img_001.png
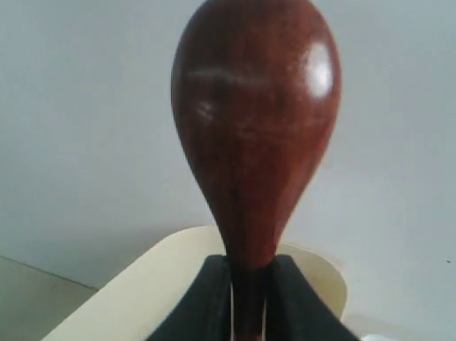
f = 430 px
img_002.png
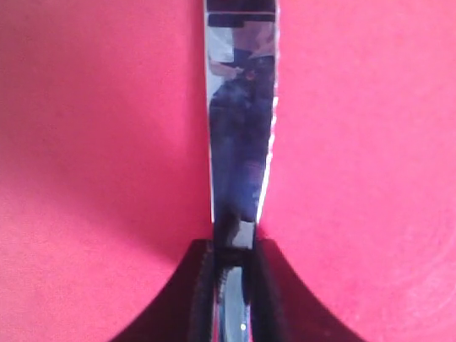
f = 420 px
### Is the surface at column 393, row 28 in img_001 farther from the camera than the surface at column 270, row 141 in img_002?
yes

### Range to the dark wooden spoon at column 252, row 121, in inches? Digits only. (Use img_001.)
3.6

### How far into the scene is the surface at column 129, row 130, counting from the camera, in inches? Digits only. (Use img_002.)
4.4

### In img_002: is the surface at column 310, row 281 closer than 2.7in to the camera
no

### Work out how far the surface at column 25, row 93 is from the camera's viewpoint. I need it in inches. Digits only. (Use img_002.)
4.3

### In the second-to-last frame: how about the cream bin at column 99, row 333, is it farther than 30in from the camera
no

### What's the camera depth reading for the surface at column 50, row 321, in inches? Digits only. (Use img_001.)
20.4

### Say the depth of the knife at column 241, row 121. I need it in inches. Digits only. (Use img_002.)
3.9

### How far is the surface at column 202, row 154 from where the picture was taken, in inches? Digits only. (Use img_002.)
4.4

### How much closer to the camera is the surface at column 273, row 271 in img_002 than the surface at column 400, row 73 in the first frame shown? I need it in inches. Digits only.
7.6

